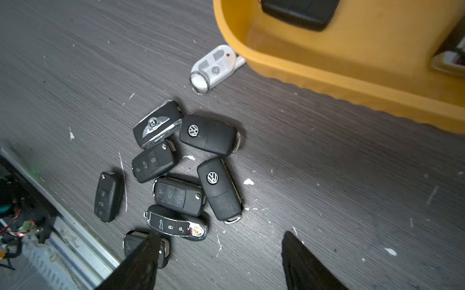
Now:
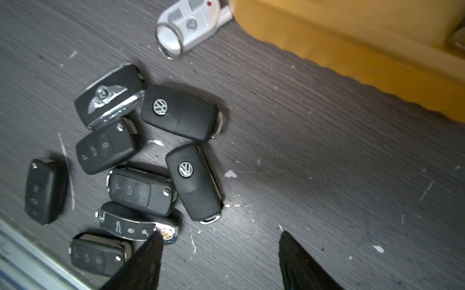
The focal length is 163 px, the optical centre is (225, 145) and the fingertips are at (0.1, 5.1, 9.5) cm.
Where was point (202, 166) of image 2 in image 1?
[225, 175]
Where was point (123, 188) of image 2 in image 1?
[165, 193]
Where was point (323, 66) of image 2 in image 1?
[319, 92]
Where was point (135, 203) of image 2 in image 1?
[174, 205]
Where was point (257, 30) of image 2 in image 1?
[263, 71]
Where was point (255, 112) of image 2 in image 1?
[267, 130]
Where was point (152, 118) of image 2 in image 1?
[187, 139]
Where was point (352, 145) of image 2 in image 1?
[353, 155]
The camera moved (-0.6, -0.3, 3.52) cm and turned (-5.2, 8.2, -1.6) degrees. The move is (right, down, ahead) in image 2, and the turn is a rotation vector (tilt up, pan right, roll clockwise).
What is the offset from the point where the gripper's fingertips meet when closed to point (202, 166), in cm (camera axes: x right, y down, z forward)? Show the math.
In image 1: (225, 175)
Lens distortion: small
Without the rotation = (225, 175) rotated by (5.2, -8.2, 1.6) degrees = (201, 160)
Parallax in y = 160 - 166 = -6 px, too small to triangulate
Estimated depth: about 13.0 cm
Right of the camera = (x - centre x) * depth / focal length = (202 - 225) * 13.0 / 163 = -1.8 cm
Down from the camera = (y - centre y) * depth / focal length = (166 - 145) * 13.0 / 163 = 1.7 cm
From the fingertips = (right, down, depth) - fingertips = (-1.8, 1.7, 13.0) - (0.1, 5.1, 9.5) = (-1.9, -3.4, 3.5) cm
Between the fingers? no
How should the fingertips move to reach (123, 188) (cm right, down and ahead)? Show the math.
In image 1: (165, 193)
Lens distortion: small
Without the rotation = (165, 193) rotated by (5.2, -8.2, 1.6) degrees = (137, 178)
Parallax in x = 137 - 123 = 14 px
Pixels from centre = 137 - 225 = -88 px
Depth = (focal length * move right - pixels from centre * move ahead) / parallax = (163 * (-0.6) - (-88) * 3.52) / 14 = (-97.8 - (-309.76)) / 14 = 211.96 / 14 = 15.1 cm
Right of the camera: about -9.4 cm
Down from the camera: about 3.7 cm
From the fingertips = (right, down, depth) - fingertips = (-9.4, 3.7, 15.1) - (0.1, 5.1, 9.5) = (-9.5, -1.4, 5.6) cm
Between the fingers? no
